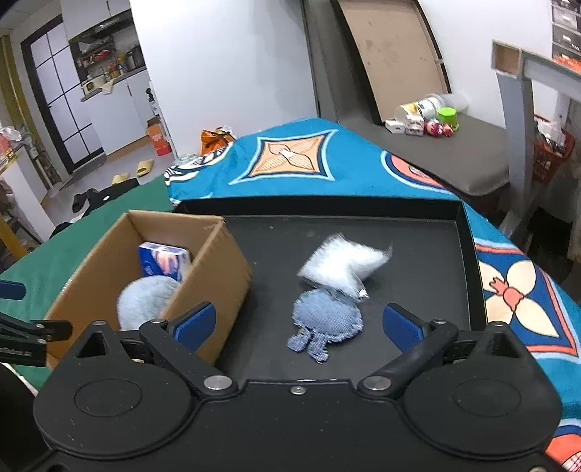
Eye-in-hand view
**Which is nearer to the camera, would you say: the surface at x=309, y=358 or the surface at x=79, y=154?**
The surface at x=309, y=358

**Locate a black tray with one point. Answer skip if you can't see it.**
x=429, y=254

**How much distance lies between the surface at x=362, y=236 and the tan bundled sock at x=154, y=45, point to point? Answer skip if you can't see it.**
skip

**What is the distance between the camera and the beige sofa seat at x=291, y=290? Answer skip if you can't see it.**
skip

